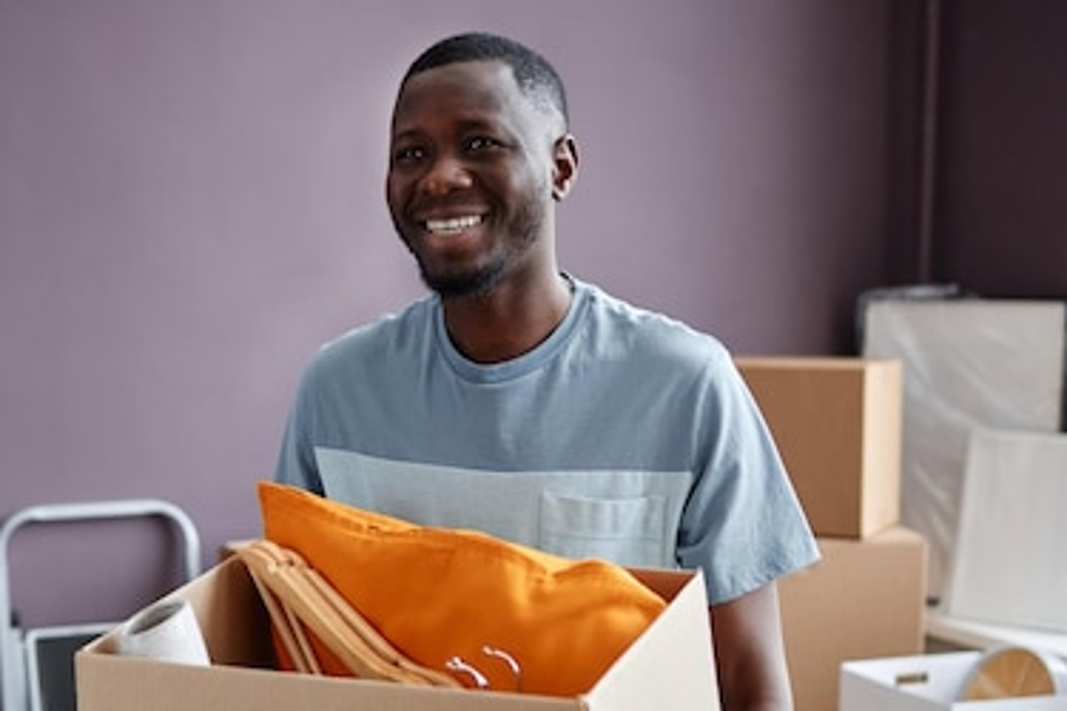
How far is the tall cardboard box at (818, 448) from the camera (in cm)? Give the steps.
Edge pixels: (821, 356), (821, 538)
Real size ≈ 32.1 cm
Size in the image = 538 - 356 = 182 px
Focal length ≈ 1600 px
Distance = focal length * real size / size in the image = 1600 * 32.1 / 182 = 282.2 cm
